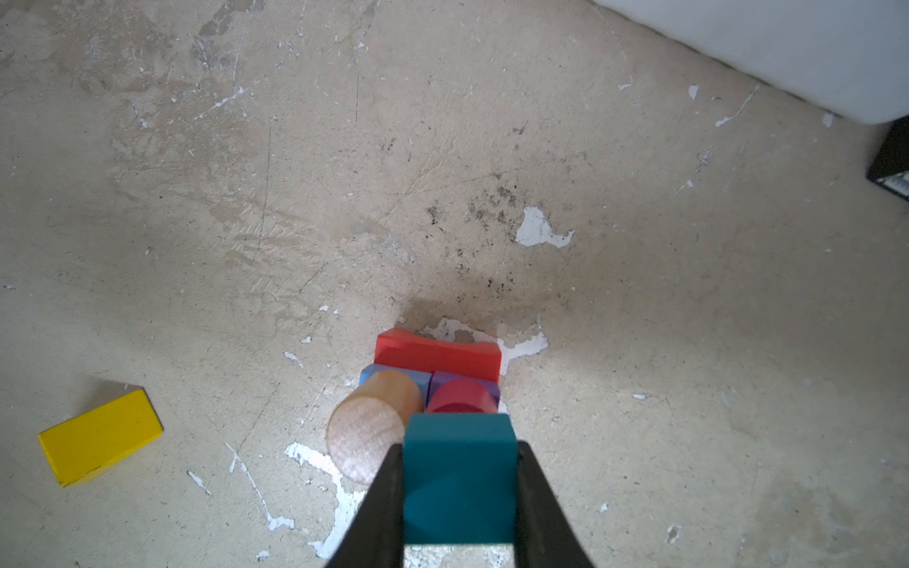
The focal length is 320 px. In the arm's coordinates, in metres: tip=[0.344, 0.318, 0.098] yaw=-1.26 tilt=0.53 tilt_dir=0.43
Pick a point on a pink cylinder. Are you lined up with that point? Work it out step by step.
Pink cylinder: pixel (459, 395)
Spot straight below the gripper: (449, 464)
Gap right in the picture ≈ 0.002 m
Gap up in the picture ≈ 0.013 m
Picture right, in the arm's axes = (cos(yaw), sin(yaw)) = (cos(-1.26), sin(-1.26)) = (0.306, -0.952)
Picture up, in the arm's axes = (-sin(yaw), cos(yaw)) = (0.952, 0.306)
Move = gap right × picture right + gap up × picture up = 0.002 × (0.306, -0.952) + 0.013 × (0.952, 0.306) = (0.013, 0.002) m
New position = tip + move = (0.344, 0.318) + (0.013, 0.002) = (0.357, 0.320) m
Length of the move = √(0.013² + 0.002²) = 0.013 m
Lined up (within 0.02 m)? 0.013 < 0.02, so yes
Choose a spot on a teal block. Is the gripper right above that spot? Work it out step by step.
Teal block: pixel (459, 482)
Spot straight below the gripper: (449, 464)
Gap right in the picture ≈ 0.003 m
Gap up in the picture ≈ 0.000 m
Picture right, in the arm's axes = (cos(yaw), sin(yaw)) = (cos(-1.26), sin(-1.26)) = (0.306, -0.952)
Picture up, in the arm's axes = (-sin(yaw), cos(yaw)) = (0.952, 0.306)
Move = gap right × picture right + gap up × picture up = 0.003 × (0.306, -0.952) + 0.000 × (0.952, 0.306) = (0.001, -0.003) m
New position = tip + move = (0.344, 0.318) + (0.001, -0.003) = (0.345, 0.315) m
Length of the move = √(0.001² + (-0.003)²) = 0.003 m
Lined up (within 0.02 m)? 0.003 < 0.02, so yes
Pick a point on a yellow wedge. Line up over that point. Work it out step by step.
Yellow wedge: pixel (101, 436)
Spot straight below the gripper: (449, 464)
Gap right in the picture ≈ -0.196 m
Gap up in the picture ≈ -0.022 m (measured parallel to the ground, though from here the point appears above the landing spot)
Picture right, in the arm's axes = (cos(yaw), sin(yaw)) = (cos(-1.26), sin(-1.26)) = (0.306, -0.952)
Picture up, in the arm's axes = (-sin(yaw), cos(yaw)) = (0.952, 0.306)
Move = gap right × picture right + gap up × picture up = -0.196 × (0.306, -0.952) + (-0.022) × (0.952, 0.306) = (-0.081, 0.180) m
New position = tip + move = (0.344, 0.318) + (-0.081, 0.180) = (0.263, 0.498) m
Length of the move = √((-0.081)² + 0.180²) = 0.197 m
Lined up before moving (within 0.02 m)? 0.197 ≥ 0.02, so no
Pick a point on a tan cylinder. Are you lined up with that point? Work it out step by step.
Tan cylinder: pixel (374, 422)
Spot straight below the gripper: (449, 464)
Gap right in the picture ≈ -0.026 m
Gap up in the picture ≈ 0.007 m
Picture right, in the arm's axes = (cos(yaw), sin(yaw)) = (cos(-1.26), sin(-1.26)) = (0.306, -0.952)
Picture up, in the arm's axes = (-sin(yaw), cos(yaw)) = (0.952, 0.306)
Move = gap right × picture right + gap up × picture up = -0.026 × (0.306, -0.952) + 0.007 × (0.952, 0.306) = (-0.001, 0.027) m
New position = tip + move = (0.344, 0.318) + (-0.001, 0.027) = (0.343, 0.345) m
Length of the move = √((-0.001)² + 0.027²) = 0.027 m
Lined up (within 0.02 m)? 0.027 ≥ 0.02, so no
